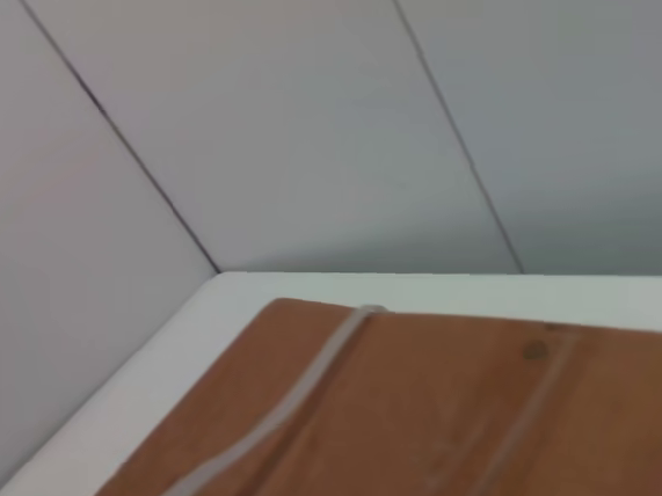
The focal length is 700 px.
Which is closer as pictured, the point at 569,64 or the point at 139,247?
the point at 569,64

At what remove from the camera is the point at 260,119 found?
0.645 m

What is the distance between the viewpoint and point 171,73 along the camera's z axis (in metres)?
0.646

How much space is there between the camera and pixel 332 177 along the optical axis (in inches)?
26.02

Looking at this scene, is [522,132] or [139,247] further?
[139,247]

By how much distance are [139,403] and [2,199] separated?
23.6 centimetres

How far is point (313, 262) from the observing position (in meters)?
0.746

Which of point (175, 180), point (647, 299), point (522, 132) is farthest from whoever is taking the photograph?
point (175, 180)

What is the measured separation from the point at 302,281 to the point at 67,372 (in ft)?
0.854

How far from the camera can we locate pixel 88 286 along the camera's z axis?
2.417ft

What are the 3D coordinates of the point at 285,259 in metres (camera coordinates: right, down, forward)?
(-0.049, 0.012, 0.759)

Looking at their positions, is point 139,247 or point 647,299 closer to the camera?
point 647,299

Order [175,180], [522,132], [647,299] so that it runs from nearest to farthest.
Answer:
[647,299] < [522,132] < [175,180]

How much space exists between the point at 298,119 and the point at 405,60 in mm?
113

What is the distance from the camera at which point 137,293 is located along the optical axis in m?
0.772

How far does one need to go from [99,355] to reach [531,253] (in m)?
0.453

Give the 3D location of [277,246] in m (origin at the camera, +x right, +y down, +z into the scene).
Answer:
(-0.057, -0.002, 0.749)

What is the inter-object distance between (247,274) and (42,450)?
26.9 cm

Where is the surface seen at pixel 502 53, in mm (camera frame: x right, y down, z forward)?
(127, -144, 527)

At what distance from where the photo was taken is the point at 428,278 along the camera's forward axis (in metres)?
0.575

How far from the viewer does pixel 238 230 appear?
0.755 m

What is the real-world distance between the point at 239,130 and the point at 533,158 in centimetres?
26.7

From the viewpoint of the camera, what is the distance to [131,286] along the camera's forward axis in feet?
2.515
